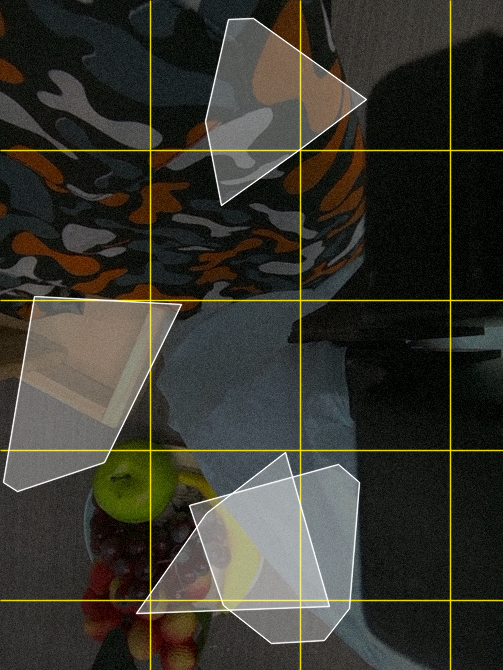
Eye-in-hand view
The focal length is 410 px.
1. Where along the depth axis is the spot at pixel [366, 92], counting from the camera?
About 38.3 centimeters.
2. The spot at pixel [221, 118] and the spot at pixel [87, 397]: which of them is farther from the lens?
The spot at pixel [87, 397] is the more distant one.
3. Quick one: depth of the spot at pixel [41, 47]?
It's roughly 10.7 centimeters from the lens.
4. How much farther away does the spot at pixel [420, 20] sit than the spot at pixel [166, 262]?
About 7.8 centimeters.
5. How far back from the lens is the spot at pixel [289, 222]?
The depth is 22.0 centimeters.
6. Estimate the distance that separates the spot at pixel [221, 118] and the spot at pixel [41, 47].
My estimate is 5.1 centimeters.
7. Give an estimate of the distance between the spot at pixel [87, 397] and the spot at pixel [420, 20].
47.3 centimeters or so.
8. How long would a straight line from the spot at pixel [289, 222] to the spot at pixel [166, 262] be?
Just about 10.9 centimeters.
